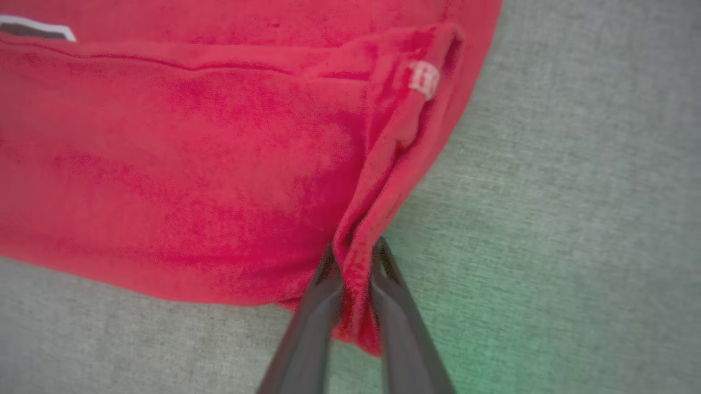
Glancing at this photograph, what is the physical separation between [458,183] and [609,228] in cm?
5.3

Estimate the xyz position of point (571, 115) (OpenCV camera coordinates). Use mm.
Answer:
(74, -27, 88)

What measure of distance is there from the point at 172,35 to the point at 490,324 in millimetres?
147

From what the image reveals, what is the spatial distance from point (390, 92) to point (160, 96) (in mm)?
77

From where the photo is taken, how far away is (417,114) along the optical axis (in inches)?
3.02

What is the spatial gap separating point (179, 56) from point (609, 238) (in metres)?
0.156

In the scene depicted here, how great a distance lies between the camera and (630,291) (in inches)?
3.44

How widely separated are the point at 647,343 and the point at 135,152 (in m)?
0.188

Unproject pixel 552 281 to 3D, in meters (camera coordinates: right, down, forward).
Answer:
(0.068, 0.029, 0.089)

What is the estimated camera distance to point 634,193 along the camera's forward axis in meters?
0.087

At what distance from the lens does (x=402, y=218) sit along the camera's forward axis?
0.091 metres

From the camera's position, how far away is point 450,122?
88 mm

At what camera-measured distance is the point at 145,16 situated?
0.300 ft

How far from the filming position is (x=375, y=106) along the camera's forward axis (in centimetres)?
8.0

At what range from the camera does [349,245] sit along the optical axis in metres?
0.083

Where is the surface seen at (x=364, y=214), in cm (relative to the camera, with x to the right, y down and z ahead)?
(0.5, 0.6, 8.3)

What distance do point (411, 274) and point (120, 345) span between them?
0.380 ft

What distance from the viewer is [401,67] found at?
3.13 inches
